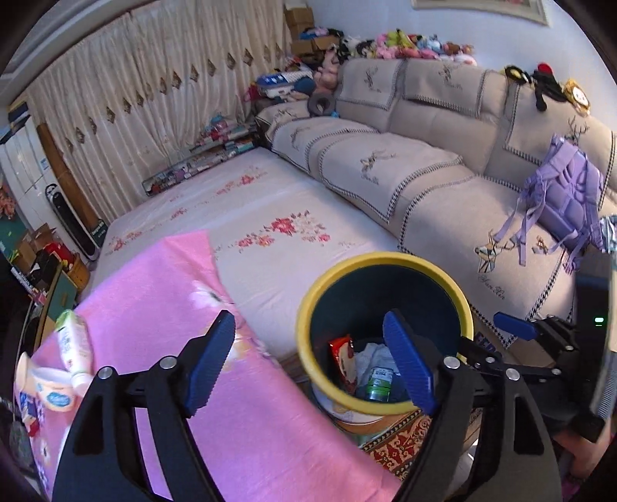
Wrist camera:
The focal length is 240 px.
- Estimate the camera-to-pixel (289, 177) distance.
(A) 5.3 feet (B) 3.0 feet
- (A)
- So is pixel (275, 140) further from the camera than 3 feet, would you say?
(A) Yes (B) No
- (A)
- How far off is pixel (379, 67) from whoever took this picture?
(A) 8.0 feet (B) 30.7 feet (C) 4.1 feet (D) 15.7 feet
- (C)
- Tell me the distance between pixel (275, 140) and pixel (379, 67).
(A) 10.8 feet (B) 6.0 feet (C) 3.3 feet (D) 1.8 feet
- (C)
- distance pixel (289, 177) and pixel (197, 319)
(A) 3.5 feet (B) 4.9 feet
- (B)
